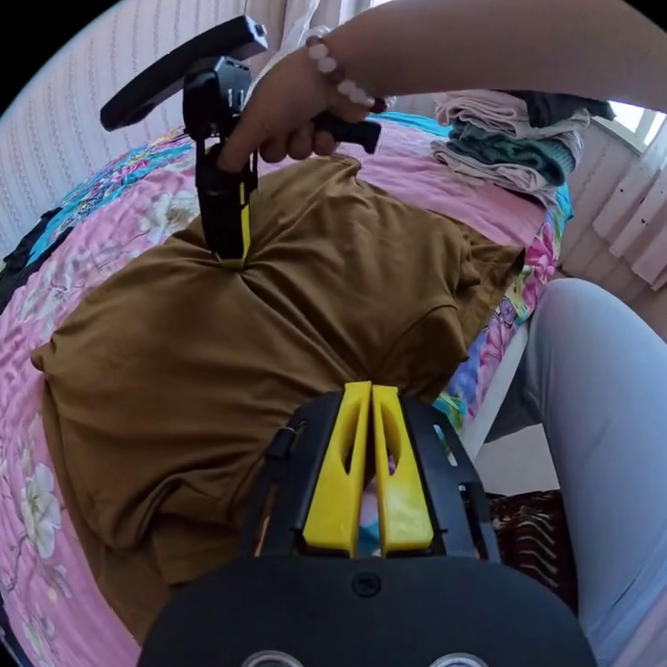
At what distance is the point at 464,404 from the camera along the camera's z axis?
189 mm

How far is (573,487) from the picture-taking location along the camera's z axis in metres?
0.148

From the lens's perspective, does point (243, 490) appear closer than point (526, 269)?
Yes

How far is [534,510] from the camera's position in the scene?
0.584 ft

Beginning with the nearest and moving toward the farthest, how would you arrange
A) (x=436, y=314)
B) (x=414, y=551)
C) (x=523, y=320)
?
(x=414, y=551), (x=436, y=314), (x=523, y=320)

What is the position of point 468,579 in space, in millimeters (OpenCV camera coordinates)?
(27, 52, 32)

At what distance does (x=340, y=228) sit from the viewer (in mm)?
264

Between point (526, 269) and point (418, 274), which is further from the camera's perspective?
point (526, 269)

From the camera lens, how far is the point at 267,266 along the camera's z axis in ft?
0.776

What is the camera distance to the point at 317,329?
8.05 inches

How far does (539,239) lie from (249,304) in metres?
0.466

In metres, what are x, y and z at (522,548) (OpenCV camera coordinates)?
(0.181, 0.205, 0.142)

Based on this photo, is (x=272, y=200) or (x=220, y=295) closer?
(x=220, y=295)

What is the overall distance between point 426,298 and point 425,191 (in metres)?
0.257

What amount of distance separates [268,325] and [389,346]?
0.315ft

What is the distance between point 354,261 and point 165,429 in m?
0.209

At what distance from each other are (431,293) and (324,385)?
11.5 cm

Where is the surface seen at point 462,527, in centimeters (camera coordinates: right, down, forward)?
(3.3, 5.1, 4.9)

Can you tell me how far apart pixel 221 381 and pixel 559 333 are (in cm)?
38.4

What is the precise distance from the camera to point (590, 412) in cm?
16.6

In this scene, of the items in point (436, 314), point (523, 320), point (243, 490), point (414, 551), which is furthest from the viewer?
point (523, 320)

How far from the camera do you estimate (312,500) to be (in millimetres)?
63

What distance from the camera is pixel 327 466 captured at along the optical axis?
0.243ft
